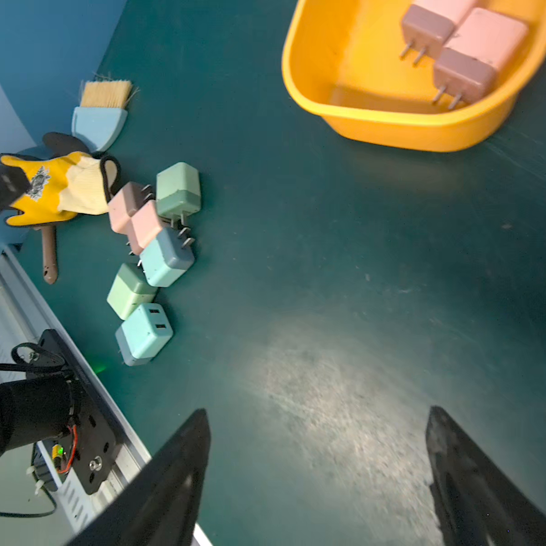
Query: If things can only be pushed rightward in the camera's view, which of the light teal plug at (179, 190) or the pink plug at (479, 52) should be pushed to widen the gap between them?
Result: The pink plug.
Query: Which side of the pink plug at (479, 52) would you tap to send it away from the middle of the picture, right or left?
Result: Left.
